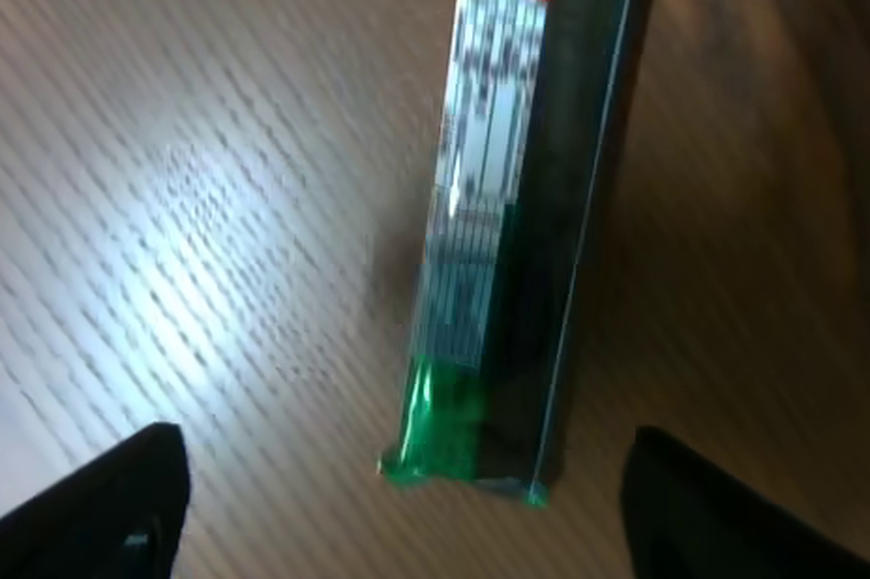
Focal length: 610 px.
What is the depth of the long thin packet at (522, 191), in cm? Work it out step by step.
Real span ≈ 3.0 cm
Opposite edges: (435, 177), (596, 204)
Span in the image = sqrt((596 - 435)^2 + (204 - 177)^2) = 163 px
Depth = focal length * real span / span in the image = 610 * 3.0 / 163 = 11.2 cm
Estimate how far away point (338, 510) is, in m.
0.152
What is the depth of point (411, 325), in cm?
13.9
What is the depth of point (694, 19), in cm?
11.9
